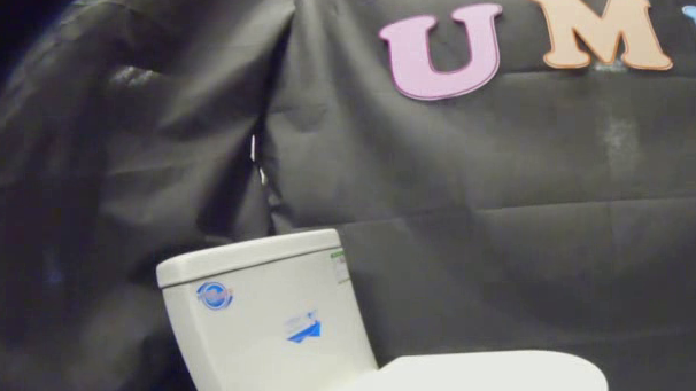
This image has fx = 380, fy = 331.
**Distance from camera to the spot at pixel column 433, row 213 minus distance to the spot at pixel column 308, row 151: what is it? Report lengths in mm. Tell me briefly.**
About -142 mm.

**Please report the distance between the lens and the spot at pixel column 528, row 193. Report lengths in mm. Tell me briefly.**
The depth is 738 mm.

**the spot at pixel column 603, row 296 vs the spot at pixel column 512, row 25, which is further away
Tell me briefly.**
Looks like the spot at pixel column 512, row 25.

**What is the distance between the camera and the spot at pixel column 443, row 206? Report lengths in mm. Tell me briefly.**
About 817 mm from the camera.

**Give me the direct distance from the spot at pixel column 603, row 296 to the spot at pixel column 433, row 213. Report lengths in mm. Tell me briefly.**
Around 447 mm.

